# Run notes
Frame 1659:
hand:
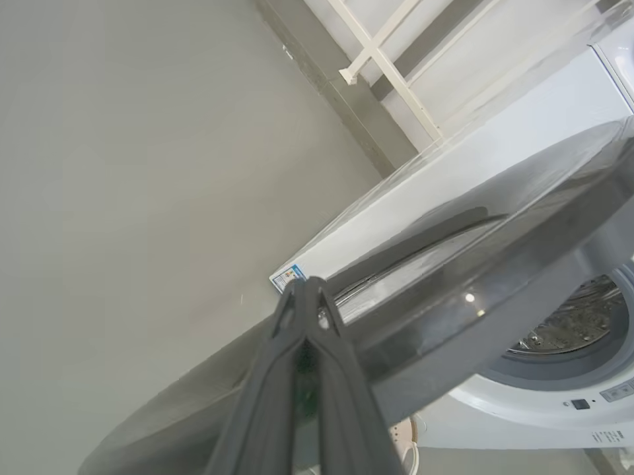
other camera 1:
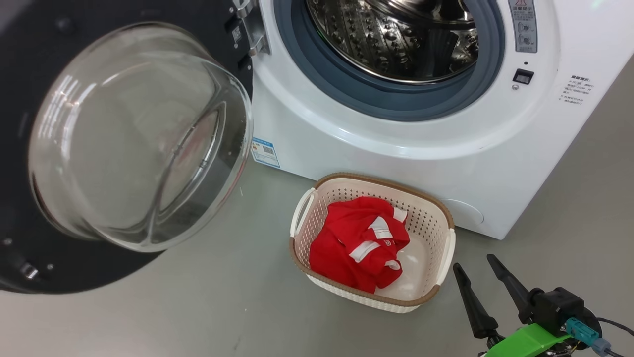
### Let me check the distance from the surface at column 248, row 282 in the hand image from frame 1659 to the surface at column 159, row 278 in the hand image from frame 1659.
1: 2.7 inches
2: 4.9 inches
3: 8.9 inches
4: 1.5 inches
3

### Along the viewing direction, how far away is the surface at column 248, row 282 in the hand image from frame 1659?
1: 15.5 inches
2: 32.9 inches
2

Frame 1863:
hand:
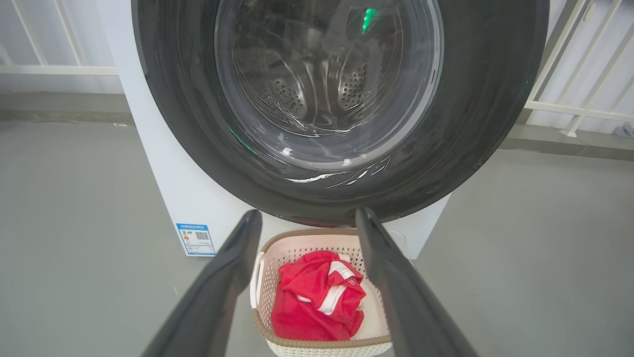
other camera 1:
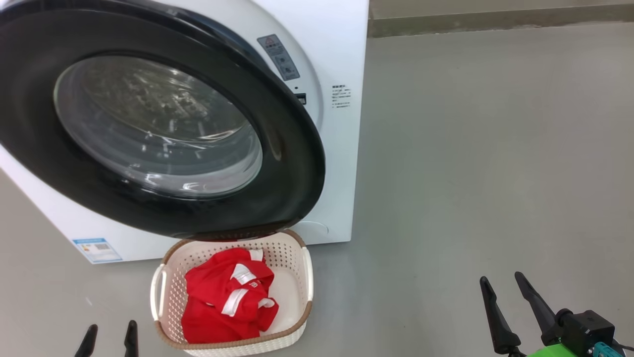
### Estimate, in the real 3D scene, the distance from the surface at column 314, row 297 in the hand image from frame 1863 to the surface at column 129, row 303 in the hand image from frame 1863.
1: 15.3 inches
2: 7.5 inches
1

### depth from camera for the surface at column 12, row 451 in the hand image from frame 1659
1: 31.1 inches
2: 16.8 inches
2

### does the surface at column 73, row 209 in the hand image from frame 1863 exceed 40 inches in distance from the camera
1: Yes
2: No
2

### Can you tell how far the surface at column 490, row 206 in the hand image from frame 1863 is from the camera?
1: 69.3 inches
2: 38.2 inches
2

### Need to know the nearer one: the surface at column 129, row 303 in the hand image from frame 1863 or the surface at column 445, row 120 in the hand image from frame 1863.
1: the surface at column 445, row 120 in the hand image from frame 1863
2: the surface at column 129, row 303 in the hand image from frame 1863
1

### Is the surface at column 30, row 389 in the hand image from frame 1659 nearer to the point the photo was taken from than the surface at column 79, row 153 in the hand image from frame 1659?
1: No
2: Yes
2

